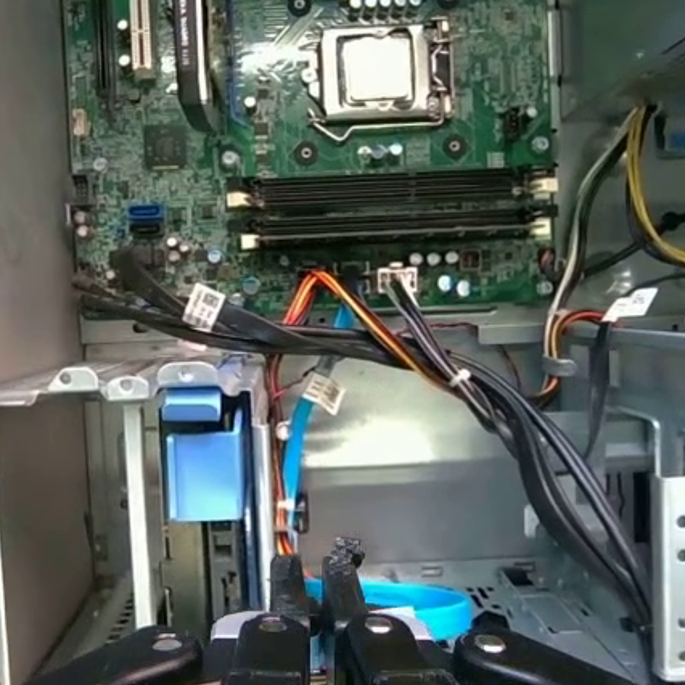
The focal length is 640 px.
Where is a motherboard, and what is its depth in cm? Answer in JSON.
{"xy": [291, 106], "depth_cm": 32.3}
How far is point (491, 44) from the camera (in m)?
0.321
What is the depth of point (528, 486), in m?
0.238
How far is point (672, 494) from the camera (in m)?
0.182
